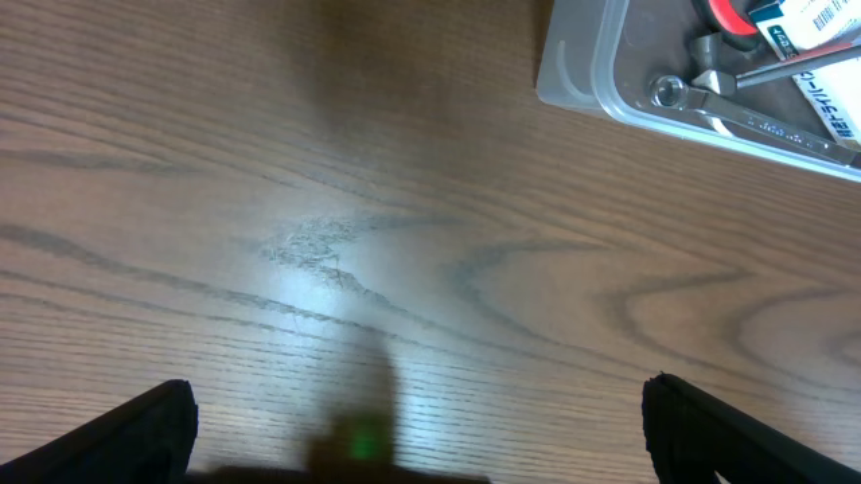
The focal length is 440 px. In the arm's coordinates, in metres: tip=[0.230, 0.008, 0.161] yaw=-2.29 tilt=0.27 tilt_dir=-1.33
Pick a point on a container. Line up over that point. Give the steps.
Container: at (616, 39)
Spot straight below the gripper: (387, 230)
Gap right in the picture ≈ 0.077 m
Gap up in the picture ≈ 0.089 m
Picture right, in the arm's axes = (cos(yaw), sin(yaw)) = (cos(-2.29), sin(-2.29)) = (-0.659, -0.752)
Picture up, in the arm's axes = (-sin(yaw), cos(yaw)) = (0.752, -0.659)
Move = gap right * picture right + gap up * picture up = 0.077 * (-0.659, -0.752) + 0.089 * (0.752, -0.659) = (0.016, -0.117) m
Target = tip + move = (0.230, 0.008) + (0.016, -0.117) = (0.246, -0.109) m
Distance to move = sqrt(0.016^2 + (-0.117)^2) = 0.118 m
Lined up to begin with (within 0.02 m)? 0.118 >= 0.02, so no
